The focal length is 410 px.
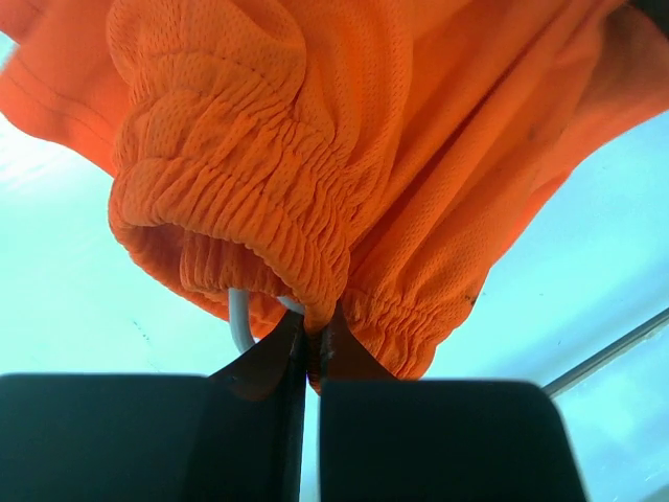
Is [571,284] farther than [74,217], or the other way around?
[571,284]

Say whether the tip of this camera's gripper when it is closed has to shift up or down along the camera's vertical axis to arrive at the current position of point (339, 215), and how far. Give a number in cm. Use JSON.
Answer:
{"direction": "up", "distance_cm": 2.9}

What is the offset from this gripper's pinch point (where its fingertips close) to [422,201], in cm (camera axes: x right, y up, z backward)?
(4.4, 4.0, -2.6)

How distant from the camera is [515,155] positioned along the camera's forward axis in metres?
0.19

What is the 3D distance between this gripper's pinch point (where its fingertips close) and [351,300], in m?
0.02

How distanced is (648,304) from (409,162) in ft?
1.12

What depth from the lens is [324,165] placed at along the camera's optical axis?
0.13 meters

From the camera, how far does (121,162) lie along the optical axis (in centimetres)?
11.5

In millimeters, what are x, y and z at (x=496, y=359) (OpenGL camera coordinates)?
(136, -88, -344)

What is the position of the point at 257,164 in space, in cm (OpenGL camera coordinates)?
(-2.1, 2.5, -11.2)

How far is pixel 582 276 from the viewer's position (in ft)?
1.06

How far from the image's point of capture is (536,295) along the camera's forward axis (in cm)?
31.8

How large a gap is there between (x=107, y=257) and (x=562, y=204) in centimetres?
27.9

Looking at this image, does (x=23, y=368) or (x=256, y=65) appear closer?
(x=256, y=65)

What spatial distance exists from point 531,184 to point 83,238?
0.712 feet

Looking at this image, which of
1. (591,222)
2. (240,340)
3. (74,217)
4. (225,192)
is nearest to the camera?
(225,192)

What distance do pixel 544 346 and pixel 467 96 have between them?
264 millimetres

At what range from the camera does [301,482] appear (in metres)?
0.07

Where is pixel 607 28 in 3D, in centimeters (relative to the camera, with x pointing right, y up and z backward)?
(12.7, 10.5, -18.8)

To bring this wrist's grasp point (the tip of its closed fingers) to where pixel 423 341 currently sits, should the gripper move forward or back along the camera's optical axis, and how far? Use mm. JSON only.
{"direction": "forward", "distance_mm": 32}

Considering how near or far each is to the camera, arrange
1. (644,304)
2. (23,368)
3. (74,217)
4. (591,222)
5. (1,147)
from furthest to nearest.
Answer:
(644,304)
(591,222)
(23,368)
(74,217)
(1,147)

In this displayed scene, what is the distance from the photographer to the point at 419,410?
1.28 inches

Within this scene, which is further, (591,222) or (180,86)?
(591,222)

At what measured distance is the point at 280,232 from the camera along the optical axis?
0.363 ft

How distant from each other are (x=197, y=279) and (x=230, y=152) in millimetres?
41

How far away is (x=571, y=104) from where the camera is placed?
0.20 meters

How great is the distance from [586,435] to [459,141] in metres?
0.44
